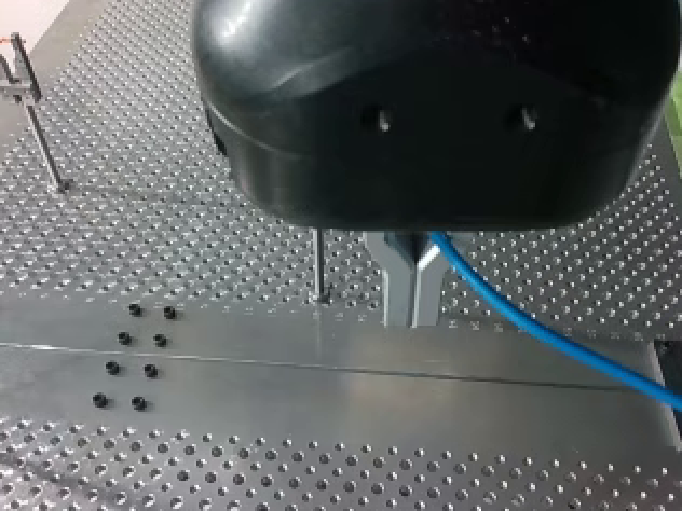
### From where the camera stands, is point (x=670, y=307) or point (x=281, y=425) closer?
point (x=281, y=425)

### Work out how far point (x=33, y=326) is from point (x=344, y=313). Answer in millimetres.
264 mm

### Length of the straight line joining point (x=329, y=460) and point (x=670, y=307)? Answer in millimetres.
339 mm

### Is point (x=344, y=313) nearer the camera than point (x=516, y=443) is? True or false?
false

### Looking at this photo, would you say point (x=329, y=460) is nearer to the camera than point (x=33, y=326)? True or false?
true

